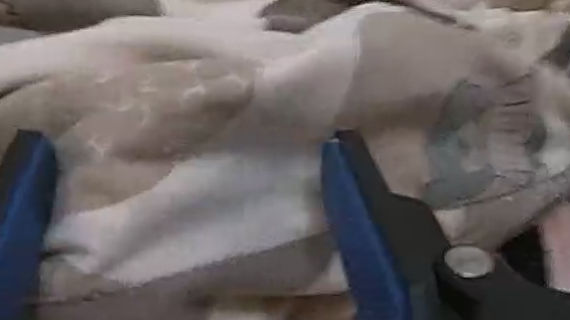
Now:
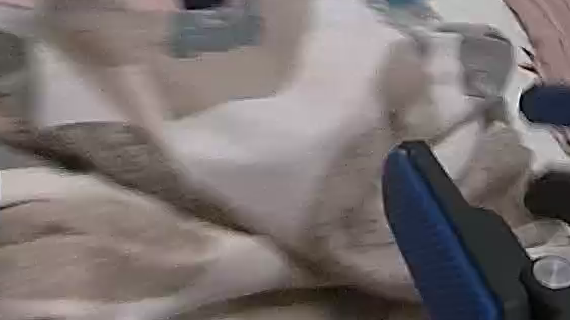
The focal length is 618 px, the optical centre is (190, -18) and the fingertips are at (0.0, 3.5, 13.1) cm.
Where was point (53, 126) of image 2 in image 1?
[44, 1]
